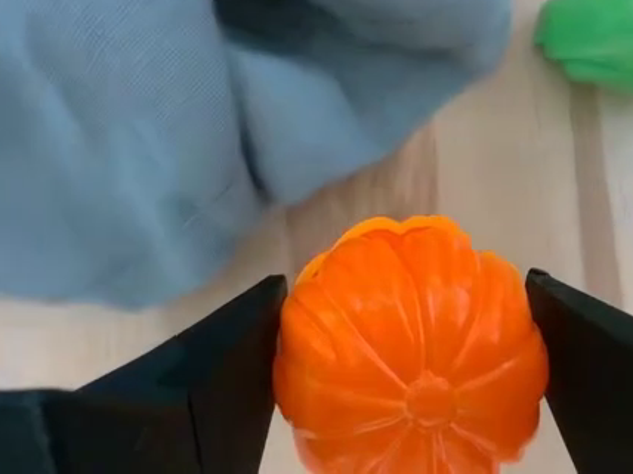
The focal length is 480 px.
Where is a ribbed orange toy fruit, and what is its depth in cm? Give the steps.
Location: (410, 362)
Edges: (280, 345), (543, 345)
Size in the image = 543 - 280 = 263 px
Real size ≈ 4.5 cm
Distance from the camera = focal length · real size / size in the image = 480 · 4.5 / 263 = 8.2 cm
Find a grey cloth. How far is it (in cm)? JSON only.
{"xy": [138, 87], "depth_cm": 8.9}
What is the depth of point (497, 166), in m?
0.146
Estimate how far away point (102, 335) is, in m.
0.140
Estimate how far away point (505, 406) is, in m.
0.076
